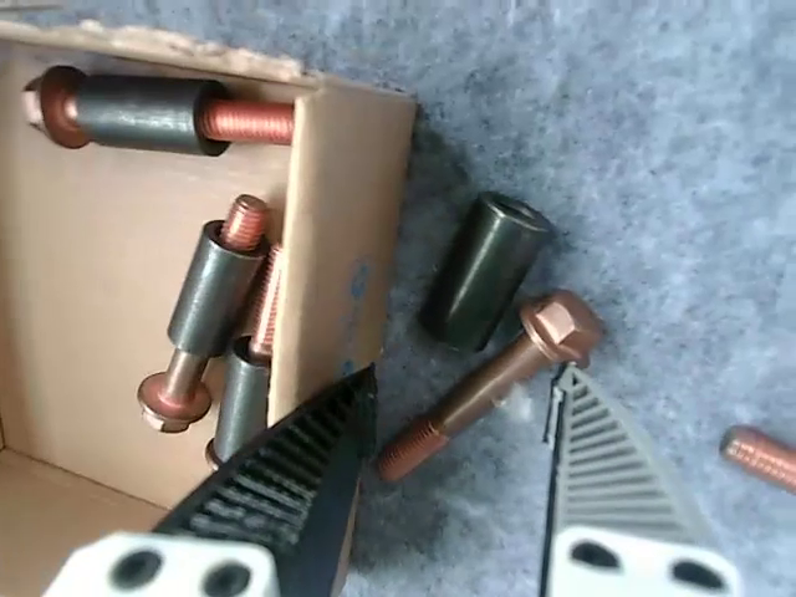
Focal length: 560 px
**Question:** wondering how long the loose dark sleeve is
a. 37 mm
b. 65 mm
c. 12 mm
d. 21 mm
**Answer:** a

**Question:** What's the minimum gripper opening that fits around the loose dark sleeve?
a. 18 mm
b. 38 mm
c. 81 mm
d. 174 mm
**Answer:** a

**Question:** The cardboard box and the copper bolt: which of them is farther from the lens?
a. the copper bolt
b. the cardboard box
**Answer:** a

